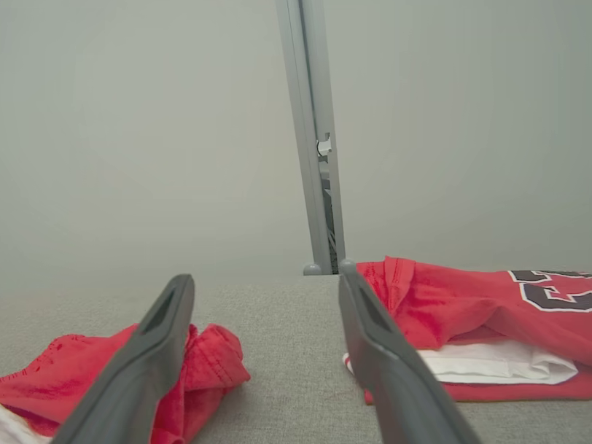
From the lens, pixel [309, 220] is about 74.8 cm away.
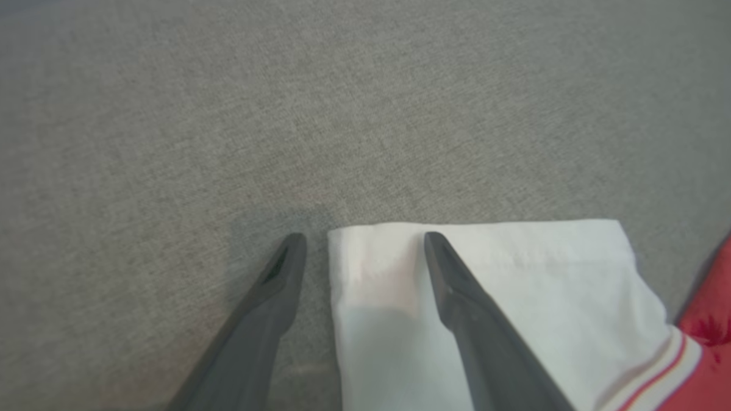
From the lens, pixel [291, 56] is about 12.9 cm away.
